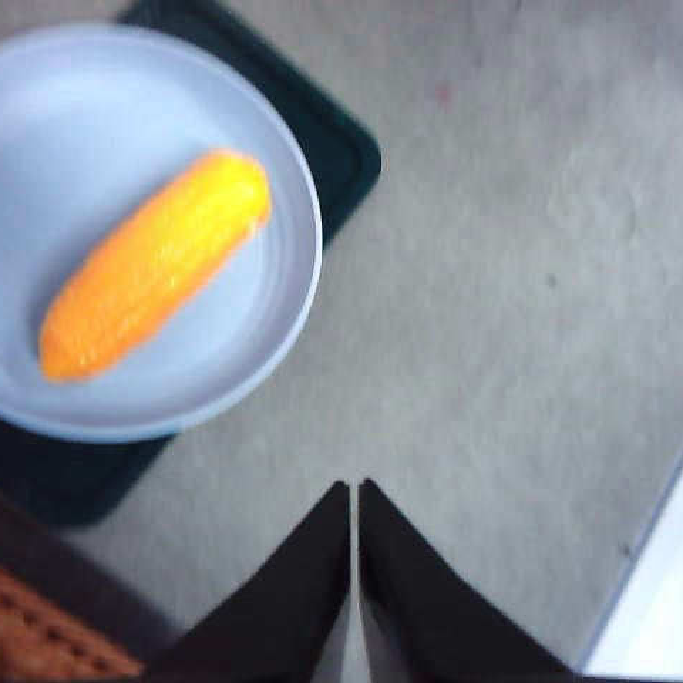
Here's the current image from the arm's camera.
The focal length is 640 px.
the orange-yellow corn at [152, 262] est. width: 50 mm
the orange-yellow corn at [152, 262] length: 147 mm
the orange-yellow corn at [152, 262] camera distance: 306 mm
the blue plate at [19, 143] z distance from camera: 338 mm
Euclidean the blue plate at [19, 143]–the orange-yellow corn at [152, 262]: 108 mm
